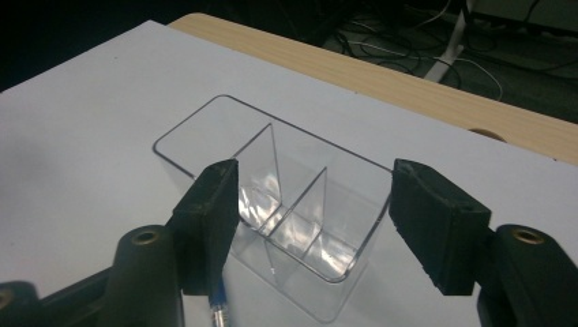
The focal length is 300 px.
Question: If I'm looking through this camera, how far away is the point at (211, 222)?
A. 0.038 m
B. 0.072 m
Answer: B

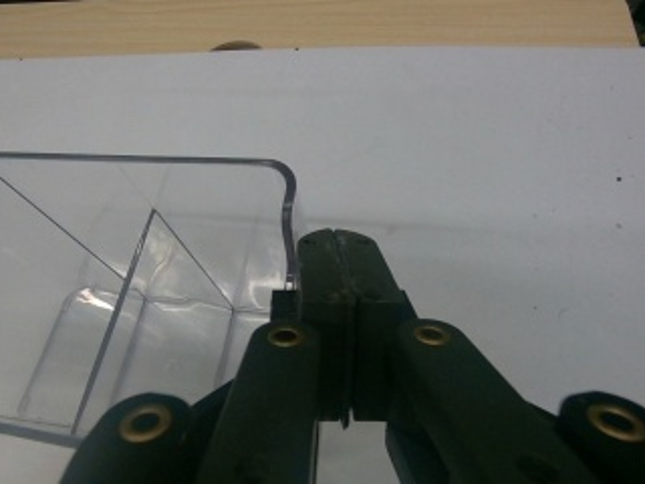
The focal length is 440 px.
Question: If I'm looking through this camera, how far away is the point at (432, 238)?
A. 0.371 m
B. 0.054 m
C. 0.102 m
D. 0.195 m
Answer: D

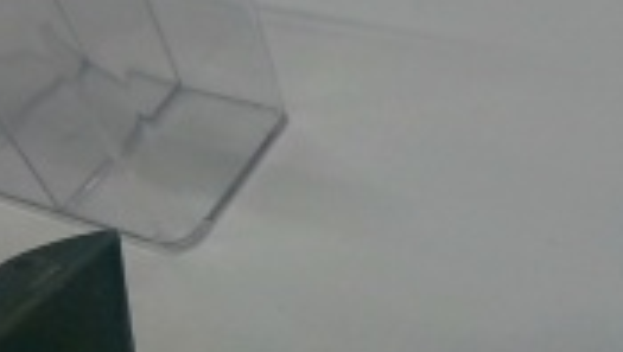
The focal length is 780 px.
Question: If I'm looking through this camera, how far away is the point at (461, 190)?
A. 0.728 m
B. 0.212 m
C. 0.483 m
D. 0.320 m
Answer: B

